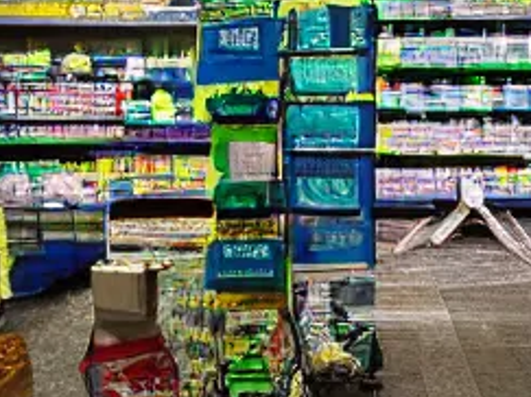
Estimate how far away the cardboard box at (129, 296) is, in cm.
435.5
